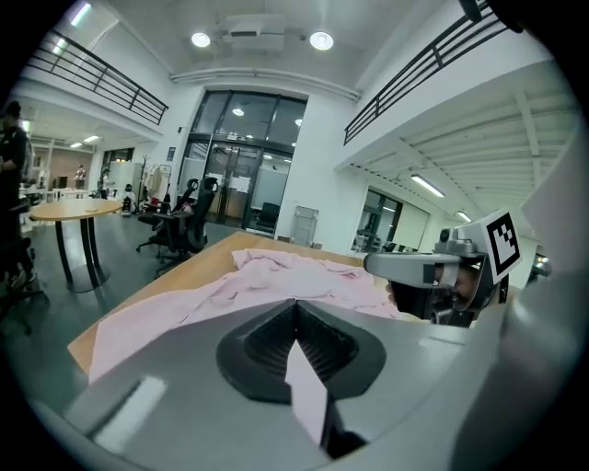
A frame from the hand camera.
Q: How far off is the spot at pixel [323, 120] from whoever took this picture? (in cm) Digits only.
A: 330.4
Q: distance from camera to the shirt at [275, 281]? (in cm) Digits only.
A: 43.2
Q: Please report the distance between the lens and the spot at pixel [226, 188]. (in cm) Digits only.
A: 387.1
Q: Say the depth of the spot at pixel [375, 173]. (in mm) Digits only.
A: 3626
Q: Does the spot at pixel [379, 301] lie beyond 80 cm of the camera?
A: Nope
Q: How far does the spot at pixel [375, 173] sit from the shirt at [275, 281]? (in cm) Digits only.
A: 451.2
